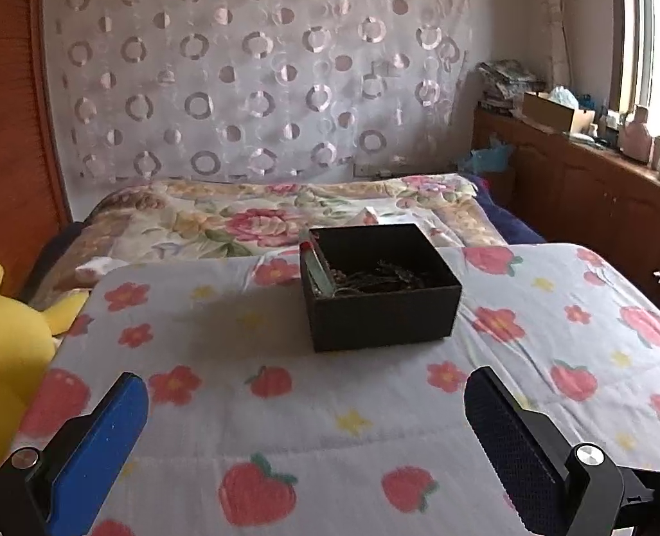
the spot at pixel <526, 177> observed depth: 1.82m
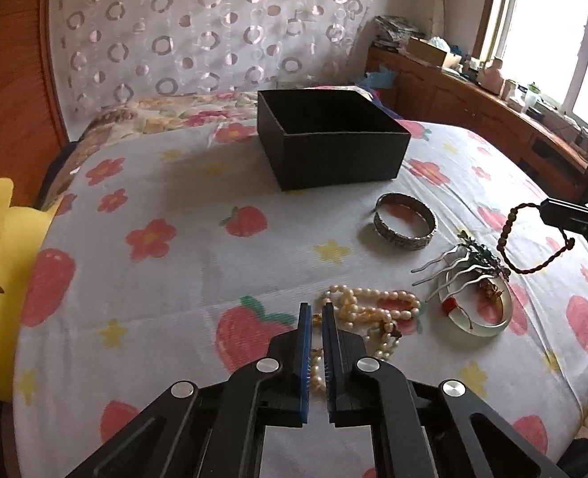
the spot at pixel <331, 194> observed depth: 0.25m
